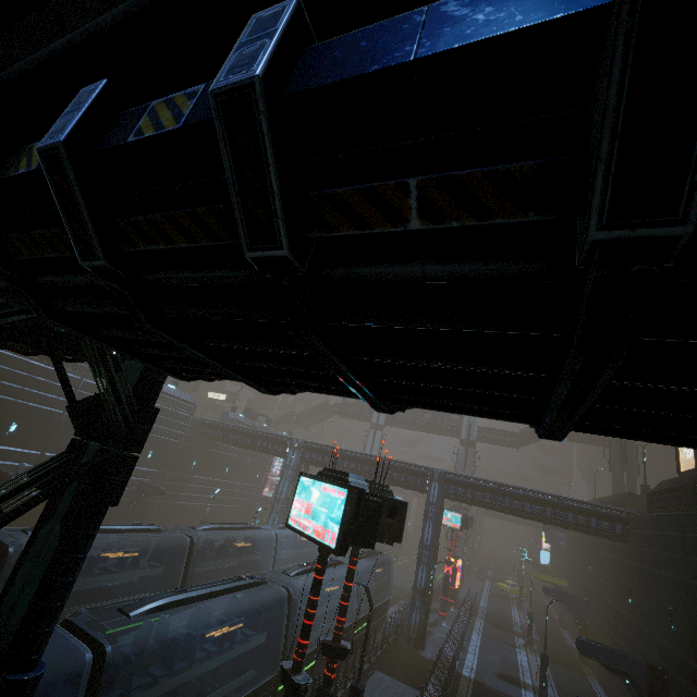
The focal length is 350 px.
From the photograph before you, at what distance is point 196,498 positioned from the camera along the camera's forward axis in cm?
3984

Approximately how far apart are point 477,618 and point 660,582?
2365 cm

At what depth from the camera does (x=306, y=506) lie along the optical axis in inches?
375

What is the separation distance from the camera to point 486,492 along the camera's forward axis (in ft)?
88.4

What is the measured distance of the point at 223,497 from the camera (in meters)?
43.8

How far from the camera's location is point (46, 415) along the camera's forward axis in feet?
86.4

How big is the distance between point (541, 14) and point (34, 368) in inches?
1340

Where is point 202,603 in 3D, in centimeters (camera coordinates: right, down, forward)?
(-781, 1361, 1858)

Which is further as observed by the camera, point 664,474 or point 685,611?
point 664,474

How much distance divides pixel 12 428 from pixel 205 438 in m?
17.2

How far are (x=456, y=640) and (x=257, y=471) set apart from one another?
31.7 metres

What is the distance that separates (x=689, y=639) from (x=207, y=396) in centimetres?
7454

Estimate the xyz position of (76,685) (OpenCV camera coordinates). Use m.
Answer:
(-5.70, 7.07, 7.31)

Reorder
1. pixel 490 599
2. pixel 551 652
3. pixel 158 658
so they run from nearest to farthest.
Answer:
pixel 158 658, pixel 551 652, pixel 490 599

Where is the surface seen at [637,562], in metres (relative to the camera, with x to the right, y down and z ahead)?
(17.79, 13.16, 21.44)

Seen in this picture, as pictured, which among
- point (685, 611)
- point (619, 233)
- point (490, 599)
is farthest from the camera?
point (490, 599)

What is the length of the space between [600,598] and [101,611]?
34698 mm

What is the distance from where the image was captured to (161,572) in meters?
16.6

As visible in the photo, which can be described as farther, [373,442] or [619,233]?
[373,442]

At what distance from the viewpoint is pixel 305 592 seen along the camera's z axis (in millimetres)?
16906

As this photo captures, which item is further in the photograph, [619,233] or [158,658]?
[158,658]

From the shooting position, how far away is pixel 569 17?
987 millimetres

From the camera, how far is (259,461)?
1966 inches
